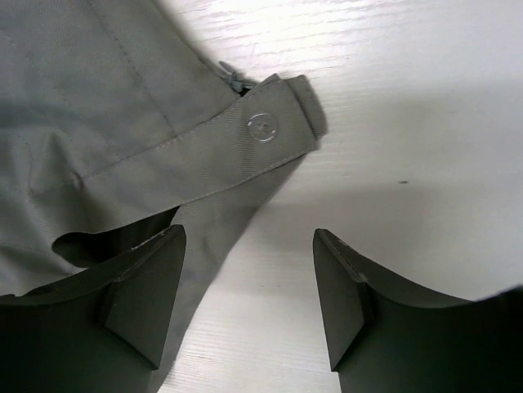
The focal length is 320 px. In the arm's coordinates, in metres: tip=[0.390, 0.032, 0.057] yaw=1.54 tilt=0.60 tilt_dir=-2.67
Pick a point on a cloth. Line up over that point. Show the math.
Cloth: at (124, 131)
Where the gripper would land: (276, 202)
Offset right in the picture ~ -0.087 m
Offset up in the picture ~ 0.040 m
Picture right, in the arm's axes = (cos(yaw), sin(yaw)) = (cos(1.54), sin(1.54)) = (0.031, 1.000)
Picture up, in the arm's axes = (-sin(yaw), cos(yaw)) = (-1.000, 0.031)
Move = offset right * picture right + offset up * picture up = -0.087 * (0.031, 1.000) + 0.040 * (-1.000, 0.031) = (-0.043, -0.086) m
Target = tip + move = (0.390, 0.032) + (-0.043, -0.086) = (0.347, -0.054) m
Length of the move = sqrt((-0.043)**2 + (-0.086)**2) = 0.096 m
Lined up before moving (within 0.02 m)? 0.096 >= 0.02, so no
